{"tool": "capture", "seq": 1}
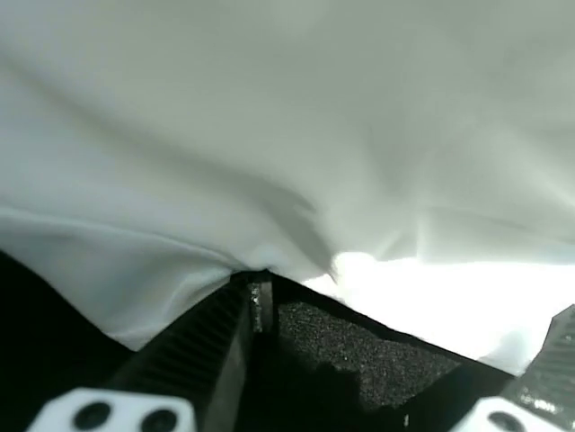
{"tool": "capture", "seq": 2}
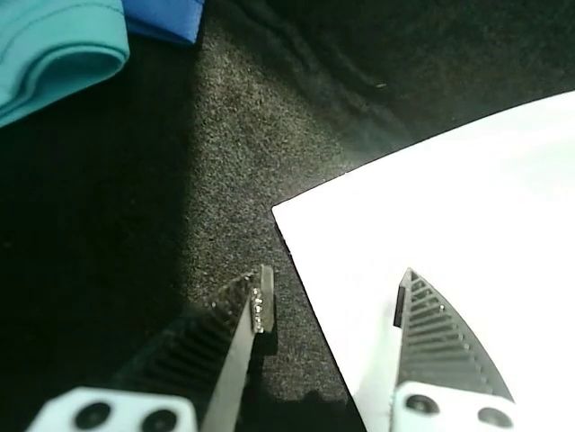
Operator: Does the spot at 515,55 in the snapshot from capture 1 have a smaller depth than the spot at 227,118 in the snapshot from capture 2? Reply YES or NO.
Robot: YES.
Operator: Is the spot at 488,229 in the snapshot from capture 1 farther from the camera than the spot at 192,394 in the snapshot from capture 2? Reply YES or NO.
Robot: YES.
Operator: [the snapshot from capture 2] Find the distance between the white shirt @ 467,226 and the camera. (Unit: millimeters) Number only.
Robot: 143
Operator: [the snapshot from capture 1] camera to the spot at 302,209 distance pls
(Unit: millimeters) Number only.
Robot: 150
